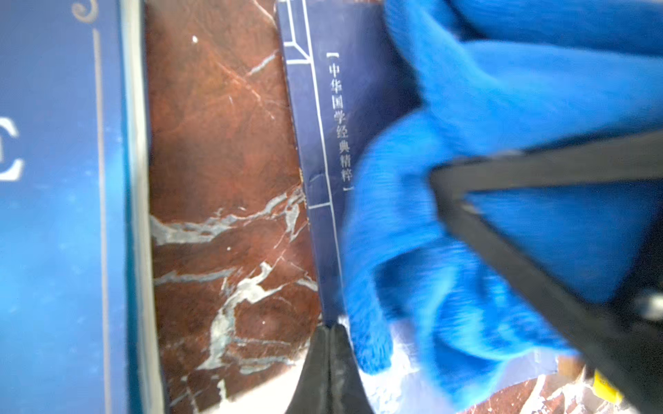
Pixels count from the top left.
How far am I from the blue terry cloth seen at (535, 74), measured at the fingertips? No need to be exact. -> 11 centimeters
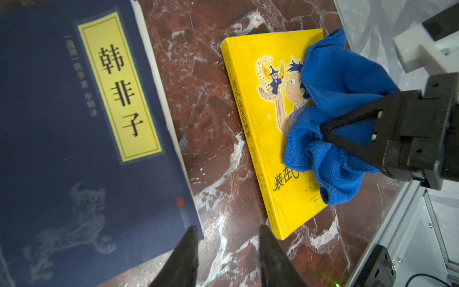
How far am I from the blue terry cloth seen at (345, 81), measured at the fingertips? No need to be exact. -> 24 centimeters
